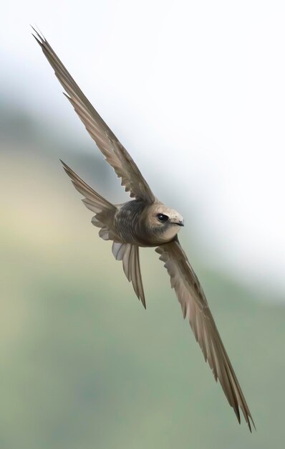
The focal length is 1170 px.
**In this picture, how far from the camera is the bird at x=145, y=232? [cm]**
97.5 centimeters

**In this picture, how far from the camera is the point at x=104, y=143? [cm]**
102.3 centimeters

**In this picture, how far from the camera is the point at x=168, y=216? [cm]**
95.5 centimeters

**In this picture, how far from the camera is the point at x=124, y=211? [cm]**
104.0 centimeters

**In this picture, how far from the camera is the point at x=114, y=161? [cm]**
104.9 centimeters

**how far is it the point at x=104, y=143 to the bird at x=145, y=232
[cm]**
9.7 centimeters

